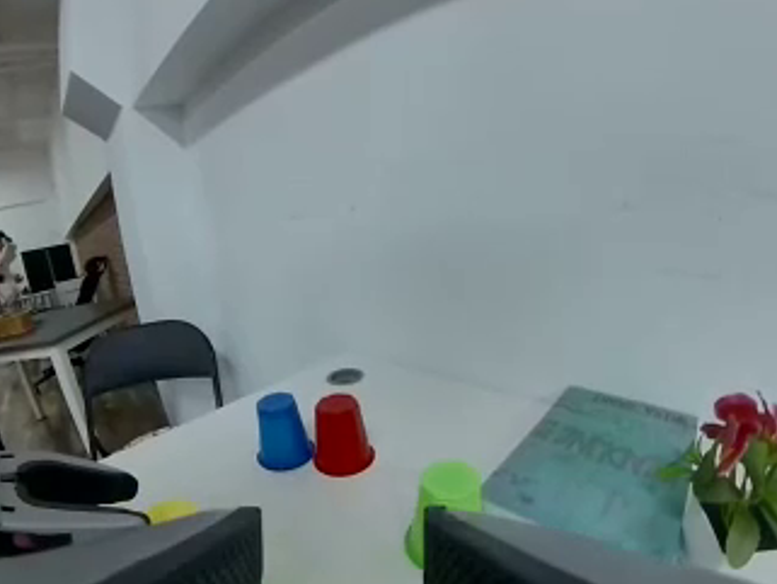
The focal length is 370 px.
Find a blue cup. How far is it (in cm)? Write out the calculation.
Position in the image: (286, 447)
Opposite edges: (284, 393), (284, 468)
Size in the image = 468 − 393 = 75 px
Actual size ≈ 9.0 cm
Depth = focal length × actual size / size in the image = 370 × 9.0 / 75 = 44.4 cm
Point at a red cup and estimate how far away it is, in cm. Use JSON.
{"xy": [344, 451], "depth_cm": 39.6}
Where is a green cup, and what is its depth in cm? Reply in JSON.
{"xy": [446, 485], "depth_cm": 26.1}
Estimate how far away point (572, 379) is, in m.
0.44
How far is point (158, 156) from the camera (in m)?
1.06
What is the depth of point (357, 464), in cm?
40.0
